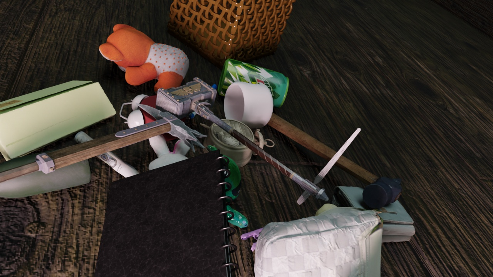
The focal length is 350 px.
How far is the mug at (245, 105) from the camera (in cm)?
71.8
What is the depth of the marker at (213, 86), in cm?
74.8
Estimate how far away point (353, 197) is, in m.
0.586
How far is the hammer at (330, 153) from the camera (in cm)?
68.3
